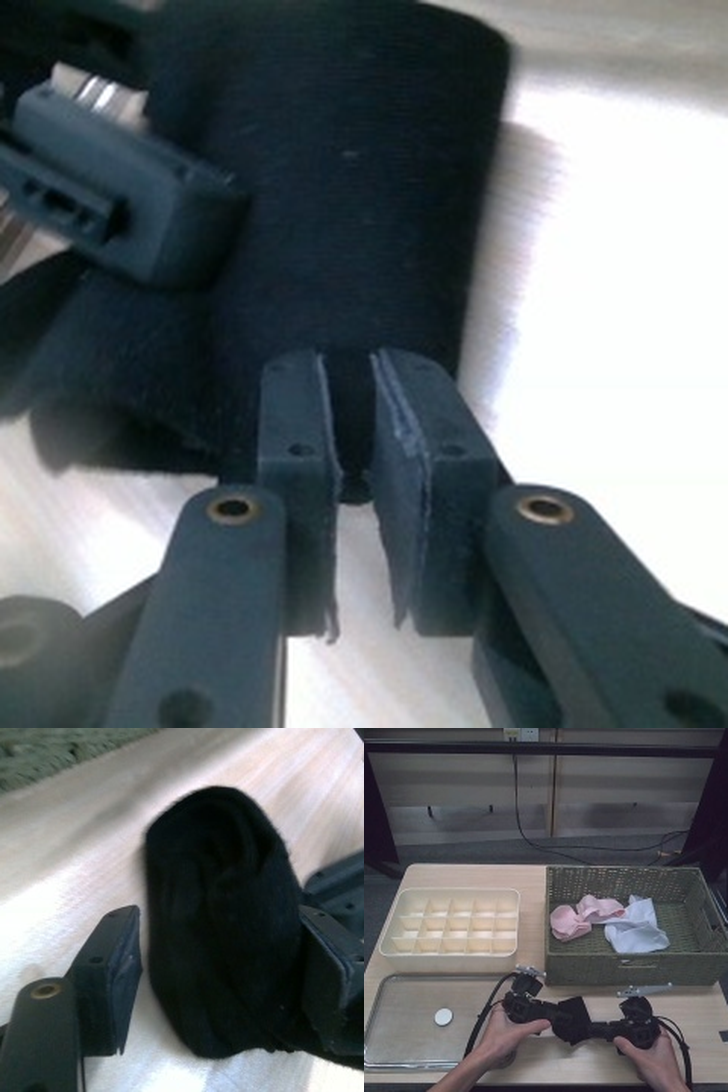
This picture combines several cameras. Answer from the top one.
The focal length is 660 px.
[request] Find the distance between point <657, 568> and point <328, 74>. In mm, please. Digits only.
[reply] 97
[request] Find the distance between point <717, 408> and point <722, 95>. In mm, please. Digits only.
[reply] 57
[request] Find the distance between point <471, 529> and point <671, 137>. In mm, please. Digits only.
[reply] 91
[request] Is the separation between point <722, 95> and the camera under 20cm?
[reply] yes
